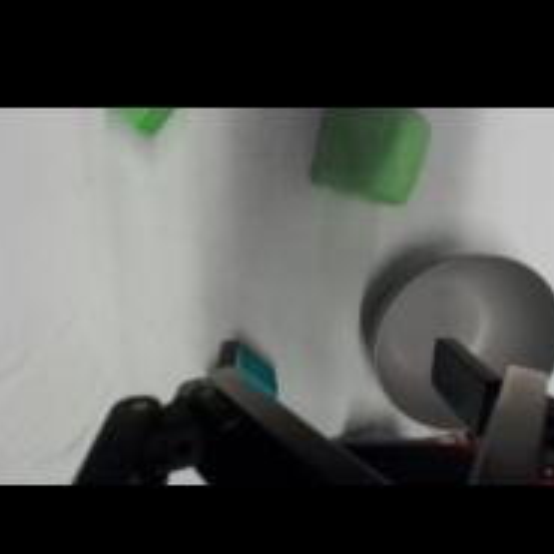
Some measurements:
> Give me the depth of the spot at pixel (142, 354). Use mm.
387
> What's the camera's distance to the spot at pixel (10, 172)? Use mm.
347
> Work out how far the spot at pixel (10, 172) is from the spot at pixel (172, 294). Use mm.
191
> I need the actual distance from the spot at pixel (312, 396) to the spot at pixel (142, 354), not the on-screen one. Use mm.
196
